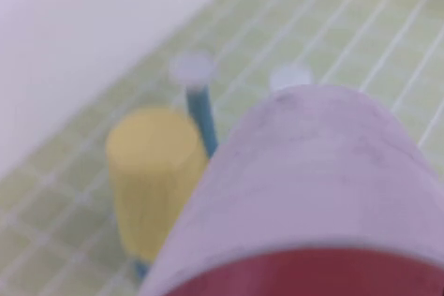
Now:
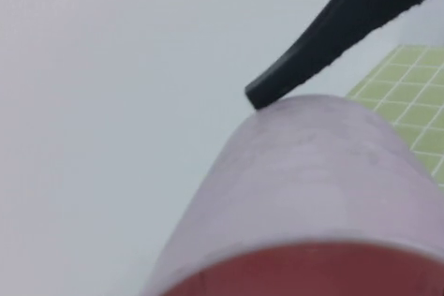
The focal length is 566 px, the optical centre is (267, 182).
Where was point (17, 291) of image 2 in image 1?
[2, 81]
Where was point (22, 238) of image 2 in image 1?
[10, 29]
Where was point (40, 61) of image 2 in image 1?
out of view
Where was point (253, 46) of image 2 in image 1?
out of view
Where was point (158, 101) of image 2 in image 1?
out of view
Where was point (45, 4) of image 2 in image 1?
out of view
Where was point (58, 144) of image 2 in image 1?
out of view
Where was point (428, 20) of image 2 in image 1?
out of view
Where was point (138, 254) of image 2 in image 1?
[108, 64]
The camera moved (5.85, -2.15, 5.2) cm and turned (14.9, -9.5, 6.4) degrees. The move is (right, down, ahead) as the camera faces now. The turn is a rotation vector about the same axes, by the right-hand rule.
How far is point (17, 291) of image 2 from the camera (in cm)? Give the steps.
Same point in image 1: (2, 81)
Lens distortion: small
Without the rotation = (2, 81) rotated by (-14.9, 9.5, -6.4) degrees = (110, 254)
Parallax in x = 110 - 17 = 93 px
Pixels from centre = 110 - 267 = -157 px
Depth = (focal length * move right - pixels from centre * move ahead) / parallax = (566 * 5.85 - (-157) * 5.2) / 93 = (3311.1 - (-816.4)) / 93 = 4127.5 / 93 = 44.4 cm
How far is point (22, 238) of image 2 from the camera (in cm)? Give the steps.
Same point in image 1: (10, 29)
Lens distortion: small
Without the rotation = (10, 29) rotated by (-14.9, 9.5, -6.4) degrees = (116, 206)
Parallax in x = 116 - 22 = 94 px
Pixels from centre = 116 - 267 = -151 px
Depth = (focal length * move right - pixels from centre * move ahead) / parallax = (566 * 5.85 - (-151) * 5.2) / 94 = (3311.1 - (-785.2)) / 94 = 4096.3 / 94 = 43.6 cm
